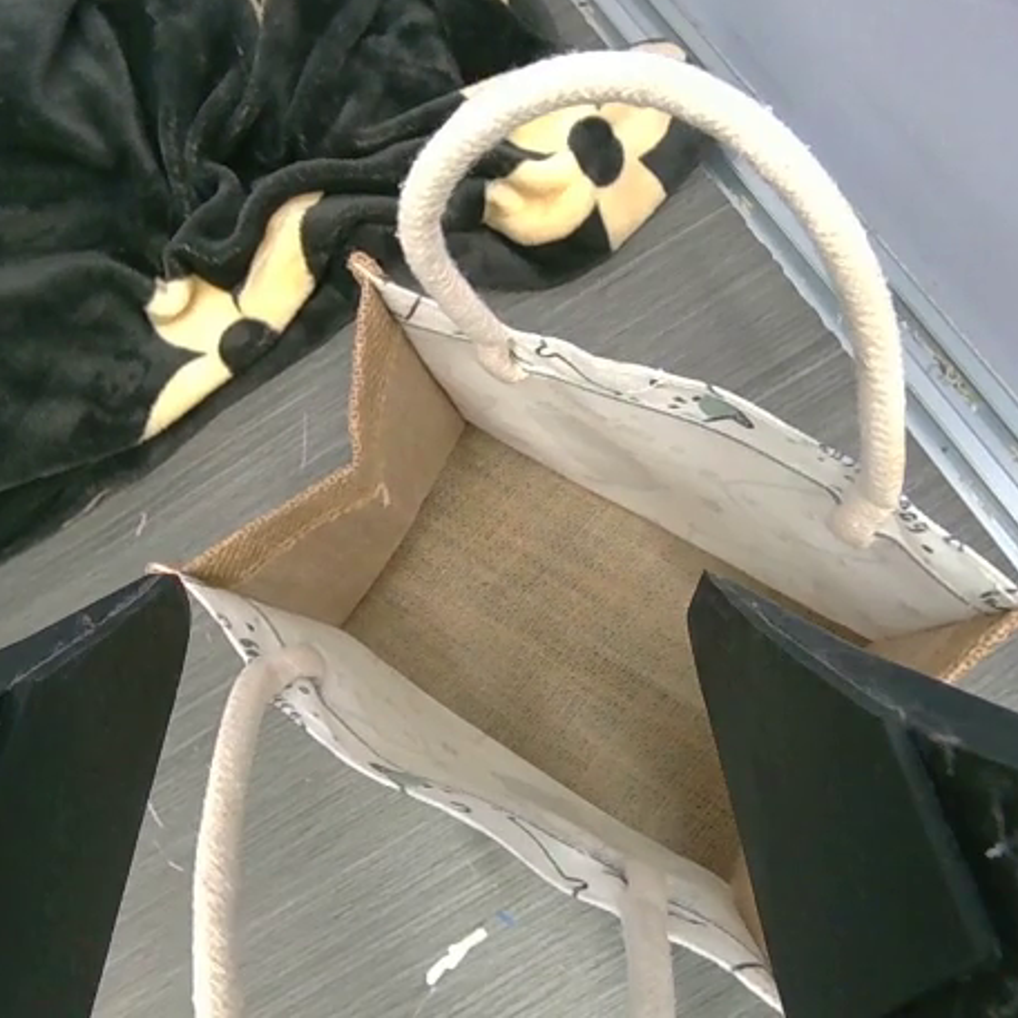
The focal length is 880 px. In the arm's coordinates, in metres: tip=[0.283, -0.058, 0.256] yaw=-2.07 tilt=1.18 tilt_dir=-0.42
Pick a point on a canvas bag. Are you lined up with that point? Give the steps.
Canvas bag: at (463, 606)
Going straight down, the gripper lands at: (555, 699)
Error right in the picture ≈ -0.040 m
Error up in the picture ≈ 0.042 m
Picture right, in the arm's axes = (cos(yaw), sin(yaw)) = (cos(-2.07), sin(-2.07)) = (-0.479, -0.878)
Picture up, in the arm's axes = (-sin(yaw), cos(yaw)) = (0.878, -0.479)
Move = error right × picture right + error up × picture up = -0.040 × (-0.479, -0.878) + 0.042 × (0.878, -0.479) = (0.056, 0.015) m
Goal = tip + move = (0.283, -0.058) + (0.056, 0.015) = (0.339, -0.043) m
Length of the move = √(0.056² + 0.015²) = 0.058 m
Lined up (within 0.02 m)? 0.058 ≥ 0.02, so no
